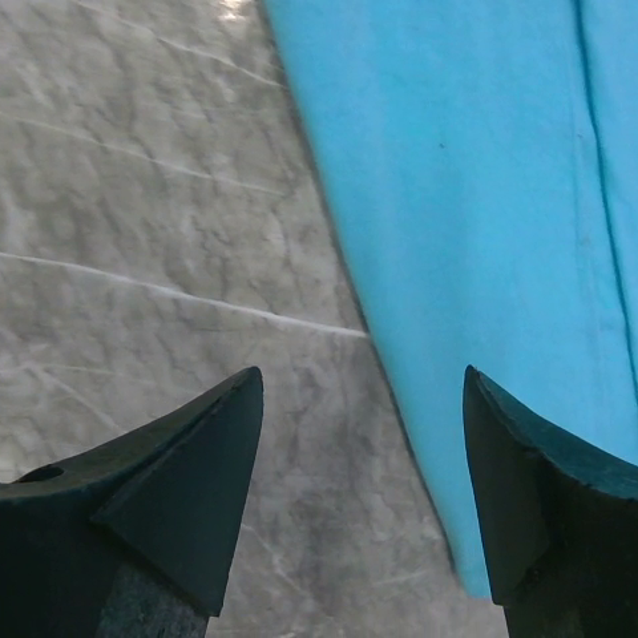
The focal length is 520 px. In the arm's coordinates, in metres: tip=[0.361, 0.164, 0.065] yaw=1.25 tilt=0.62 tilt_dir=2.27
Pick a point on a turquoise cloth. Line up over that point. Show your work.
Turquoise cloth: pixel (558, 185)
Going straight down, the gripper lands at: (316, 320)
Offset right in the picture ≈ 0.100 m
Offset up in the picture ≈ 0.046 m
Picture right, in the arm's axes = (cos(yaw), sin(yaw)) = (cos(1.25), sin(1.25)) = (0.315, 0.949)
Picture up, in the arm's axes = (-sin(yaw), cos(yaw)) = (-0.949, 0.315)
Move = offset right * picture right + offset up * picture up = 0.100 * (0.315, 0.949) + 0.046 * (-0.949, 0.315) = (-0.012, 0.109) m
New position = tip + move = (0.361, 0.164) + (-0.012, 0.109) = (0.349, 0.273) m
Distance to move = sqrt((-0.012)^2 + 0.109^2) = 0.110 m
Already lined up (within 0.02 m)? 0.110 >= 0.02, so no
